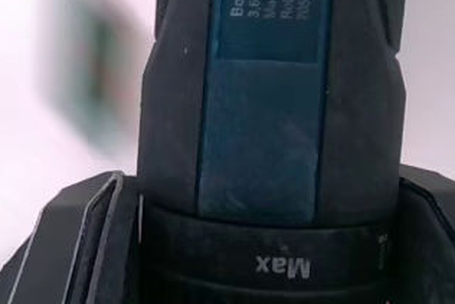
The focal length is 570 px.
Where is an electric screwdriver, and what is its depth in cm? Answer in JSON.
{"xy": [271, 118], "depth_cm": 7.2}
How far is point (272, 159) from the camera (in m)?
0.073
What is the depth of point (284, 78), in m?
0.072
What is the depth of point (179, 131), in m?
0.077
